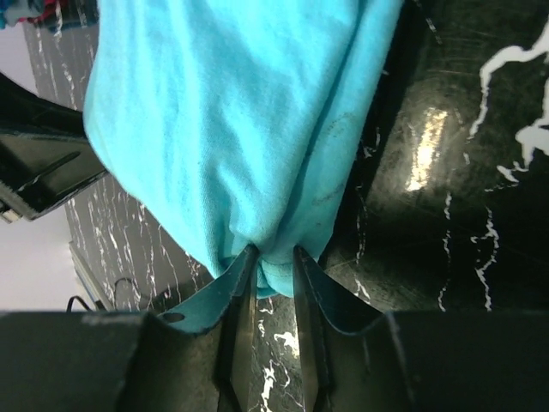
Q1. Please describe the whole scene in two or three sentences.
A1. A piece of turquoise fabric lies in folds on a dark, glossy surface with white marble-like veins. Two dark gripper fingers reach in from the bottom edge and meet the lower end of the fabric. A black, angular object stands at the left, and some patterned fabric is partly visible in the upper left corner.

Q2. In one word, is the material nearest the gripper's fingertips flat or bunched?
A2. Bunched

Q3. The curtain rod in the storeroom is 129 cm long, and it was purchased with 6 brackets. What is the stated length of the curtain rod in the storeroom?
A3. 129 cm

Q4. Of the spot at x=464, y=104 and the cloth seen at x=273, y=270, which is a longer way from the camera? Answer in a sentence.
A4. Between the spot at x=464, y=104 and the cloth seen at x=273, y=270, the greater distance from the camera belongs to the cloth seen at x=273, y=270.

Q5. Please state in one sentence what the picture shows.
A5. The picture shows a gripper with its fingers at the end of a turquoise piece of fabric on a dark, white-veined surface.

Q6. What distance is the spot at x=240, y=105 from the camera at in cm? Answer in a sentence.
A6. The camera is separated from the spot at x=240, y=105 by 13.1 centimetres.

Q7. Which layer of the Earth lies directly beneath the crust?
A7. The mantle

